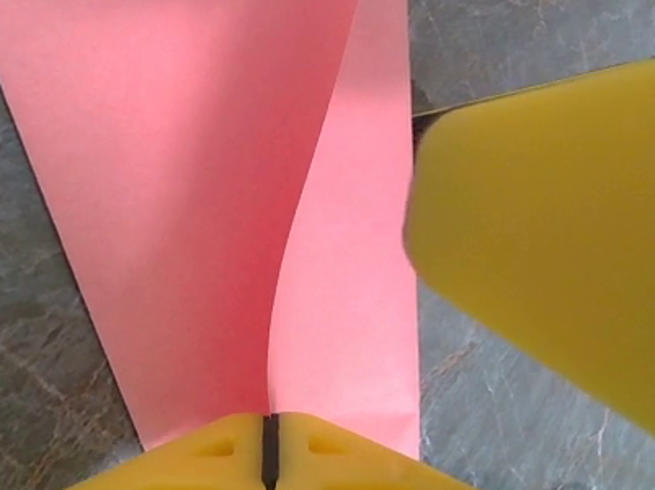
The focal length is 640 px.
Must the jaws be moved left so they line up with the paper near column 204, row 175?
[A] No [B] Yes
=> B
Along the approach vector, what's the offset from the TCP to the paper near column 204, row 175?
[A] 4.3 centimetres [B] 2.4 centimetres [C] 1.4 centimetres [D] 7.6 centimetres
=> B
